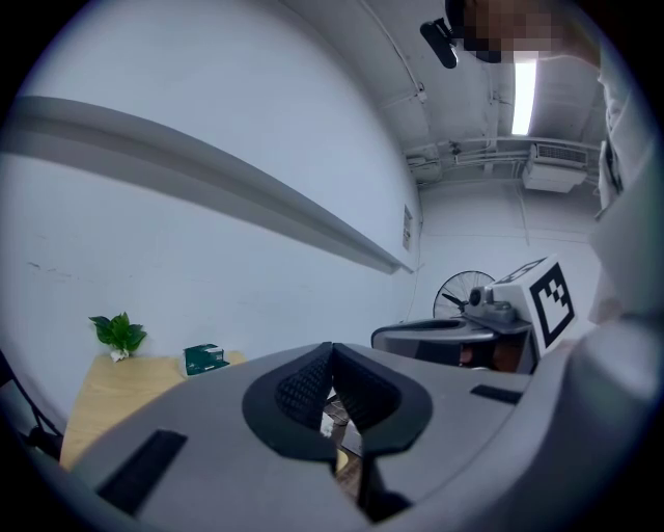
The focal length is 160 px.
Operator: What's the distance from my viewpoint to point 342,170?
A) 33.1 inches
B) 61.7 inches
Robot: A
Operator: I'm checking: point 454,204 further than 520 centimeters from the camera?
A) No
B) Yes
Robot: A
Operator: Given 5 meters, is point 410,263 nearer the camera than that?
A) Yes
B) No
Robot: A
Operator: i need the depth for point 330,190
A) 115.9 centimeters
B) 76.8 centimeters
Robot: B
